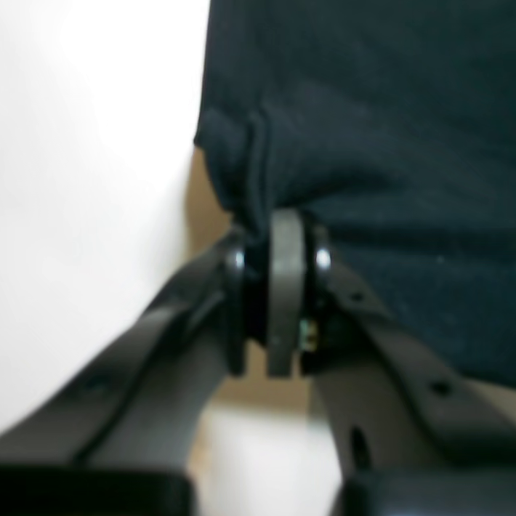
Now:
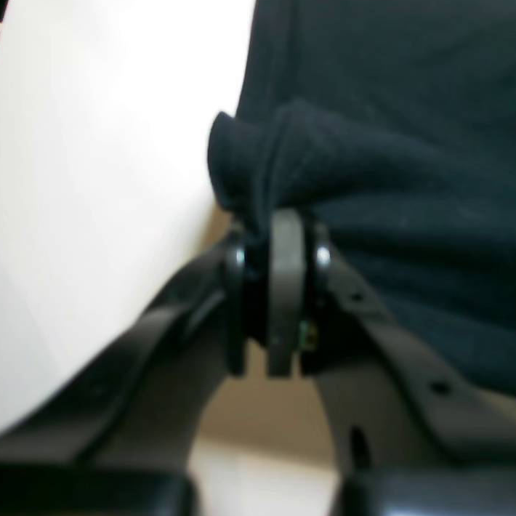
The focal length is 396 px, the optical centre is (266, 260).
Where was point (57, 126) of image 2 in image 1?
out of view
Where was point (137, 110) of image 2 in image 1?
[22, 126]
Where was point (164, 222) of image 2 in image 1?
[62, 262]
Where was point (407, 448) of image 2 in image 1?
on the gripper
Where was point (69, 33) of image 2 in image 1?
out of view
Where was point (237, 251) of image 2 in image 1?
on the gripper
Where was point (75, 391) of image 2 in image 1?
on the gripper
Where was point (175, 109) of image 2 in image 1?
[68, 124]
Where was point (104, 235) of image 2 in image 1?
out of view
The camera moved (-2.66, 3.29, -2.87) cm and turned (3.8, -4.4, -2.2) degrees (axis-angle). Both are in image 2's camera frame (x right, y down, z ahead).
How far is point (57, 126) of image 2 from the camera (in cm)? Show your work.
In image 1: out of view, so can't triangulate
Estimated depth ≈ 23.9 cm
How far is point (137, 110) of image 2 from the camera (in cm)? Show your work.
In image 1: (22, 126)
Lens distortion: small
With the camera's turn undone = (22, 126) rotated by (-3.8, 4.4, 2.2) degrees = (71, 151)
Parallax in x = 71 − 137 = -66 px
Pixels from centre = 71 − 266 = -195 px
Depth = (focal length × move right − pixels from centre × move ahead) / parallax = (396 × (-2.66) − (-195) × (-2.87)) / (-66) = (-1053.36 − 559.65) / (-66) = -1613.01 / (-66) = 24.4 cm
